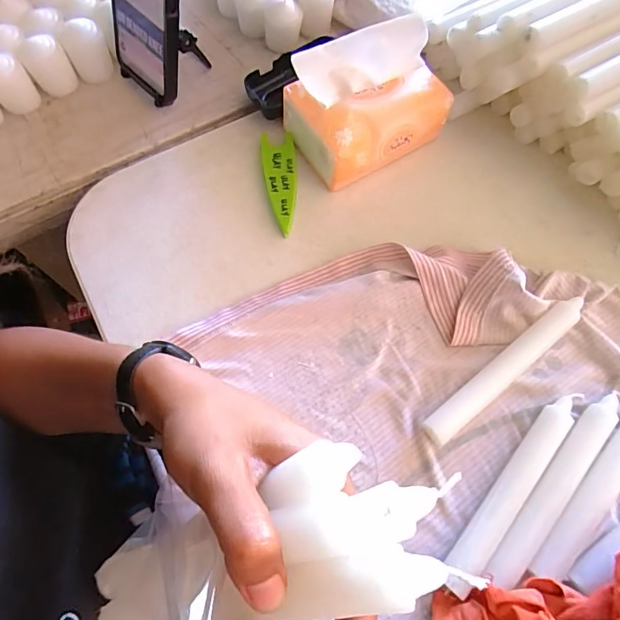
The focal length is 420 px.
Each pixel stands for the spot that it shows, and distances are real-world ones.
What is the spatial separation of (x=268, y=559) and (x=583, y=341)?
30.6 cm

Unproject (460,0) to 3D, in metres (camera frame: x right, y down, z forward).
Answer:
(0.152, -0.313, 0.423)

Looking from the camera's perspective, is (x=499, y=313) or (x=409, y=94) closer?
(x=499, y=313)

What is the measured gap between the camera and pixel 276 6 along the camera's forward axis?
0.416 meters

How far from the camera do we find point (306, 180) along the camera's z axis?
1.298ft

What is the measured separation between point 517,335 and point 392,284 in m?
0.103

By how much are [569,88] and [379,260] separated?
0.669ft

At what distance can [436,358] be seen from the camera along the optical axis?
1.090ft

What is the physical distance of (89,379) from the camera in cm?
25.6

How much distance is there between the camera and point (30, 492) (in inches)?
10.45

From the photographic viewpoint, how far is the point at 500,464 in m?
0.308

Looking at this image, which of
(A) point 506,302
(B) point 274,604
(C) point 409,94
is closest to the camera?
(B) point 274,604

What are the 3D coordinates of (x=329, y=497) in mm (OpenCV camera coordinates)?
(7, 67, 155)

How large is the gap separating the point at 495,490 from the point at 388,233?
21.3 centimetres

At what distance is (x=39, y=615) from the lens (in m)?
0.252

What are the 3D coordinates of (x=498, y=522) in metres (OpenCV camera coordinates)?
(0.124, 0.139, 0.289)

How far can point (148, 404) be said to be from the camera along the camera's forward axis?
0.712ft

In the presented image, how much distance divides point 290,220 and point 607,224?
0.280m

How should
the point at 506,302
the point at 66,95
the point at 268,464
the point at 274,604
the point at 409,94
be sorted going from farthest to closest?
the point at 66,95 > the point at 409,94 > the point at 506,302 > the point at 268,464 > the point at 274,604

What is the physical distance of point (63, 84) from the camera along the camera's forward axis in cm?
41.2

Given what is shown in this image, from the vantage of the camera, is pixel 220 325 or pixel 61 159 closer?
pixel 220 325

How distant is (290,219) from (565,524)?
0.967 feet

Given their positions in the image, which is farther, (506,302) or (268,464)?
(506,302)
